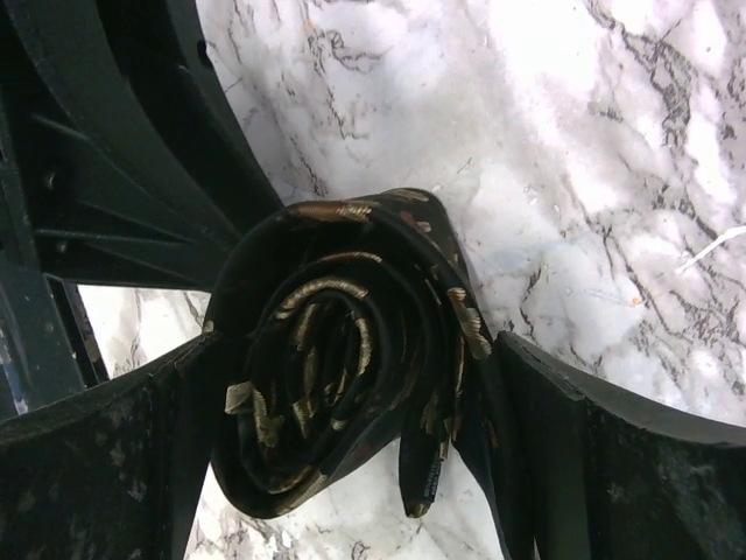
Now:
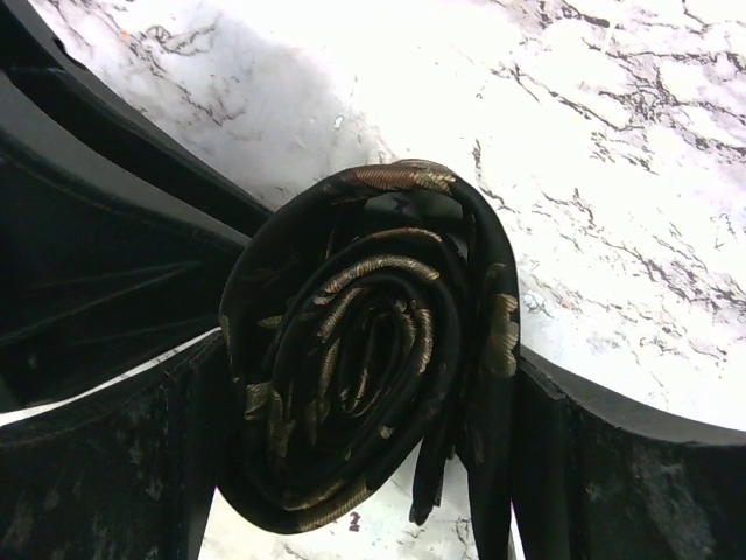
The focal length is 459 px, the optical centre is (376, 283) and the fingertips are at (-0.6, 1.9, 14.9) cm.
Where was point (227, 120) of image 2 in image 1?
[350, 137]
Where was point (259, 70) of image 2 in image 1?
[396, 110]
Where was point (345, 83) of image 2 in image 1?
[459, 160]
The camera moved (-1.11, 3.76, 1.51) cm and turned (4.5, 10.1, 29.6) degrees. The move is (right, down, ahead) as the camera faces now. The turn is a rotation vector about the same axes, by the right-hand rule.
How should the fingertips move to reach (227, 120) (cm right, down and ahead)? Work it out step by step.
In image 1: (350, 137)
Lens distortion: small
Corrected for the turn = (350, 137) rotated by (-4.5, -10.1, -29.6) degrees = (210, 222)
Shift in y = 222 − 120 = 102 px
Pixels from centre = 222 − 283 = -61 px
Depth = (focal length × move down − pixels from centre × move ahead) / shift = (459 × 3.76 − (-61) × 1.51) / 102 = (1725.84 − (-92.11)) / 102 = 1817.95 / 102 = 17.8 cm
Right of the camera = (x − centre x) × depth / focal length = (227 − 376) × 17.8 / 459 = -5.8 cm
Down from the camera = (y − centre y) × depth / focal length = (120 − 283) × 17.8 / 459 = -6.3 cm
From the fingertips = (right, down, depth) − fingertips = (-5.8, -6.3, 17.8) − (-0.6, 1.9, 14.9) = (-5.2, -8.2, 2.9) cm
Would closing now pinch that exact spot? no
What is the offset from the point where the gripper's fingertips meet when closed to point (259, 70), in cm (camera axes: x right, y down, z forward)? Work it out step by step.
In image 1: (396, 110)
Lens distortion: small
Corrected for the turn = (396, 110) rotated by (-4.5, -10.1, -29.6) degrees = (239, 178)
Shift in y = 178 − 70 = 108 px
Pixels from centre = 178 − 283 = -105 px
Depth = (focal length × move down − pixels from centre × move ahead) / shift = (459 × 3.76 − (-105) × 1.51) / 108 = (1725.84 − (-158.55)) / 108 = 1884.39 / 108 = 17.4 cm
Right of the camera = (x − centre x) × depth / focal length = (259 − 376) × 17.4 / 459 = -4.4 cm
Down from the camera = (y − centre y) × depth / focal length = (70 − 283) × 17.4 / 459 = -8.1 cm
From the fingertips = (right, down, depth) − fingertips = (-4.4, -8.1, 17.4) − (-0.6, 1.9, 14.9) = (-3.8, -10.0, 2.5) cm
Would closing now pinch that exact spot? no
